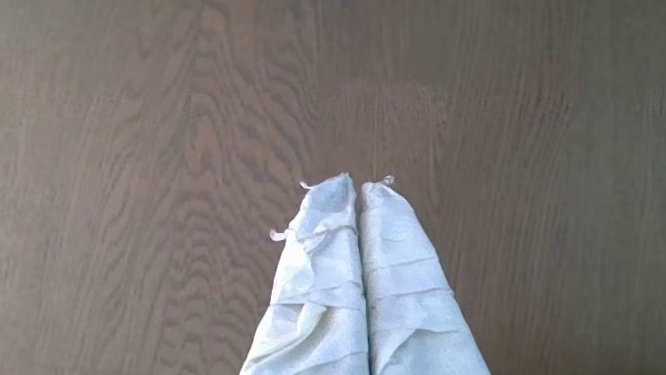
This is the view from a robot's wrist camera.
From the viewpoint of this photo, point <579, 22> is 0.715 meters away.
The range from the camera to point <613, 61> is 0.710 meters.
The camera is separated from point <1, 295> by 0.655 meters.
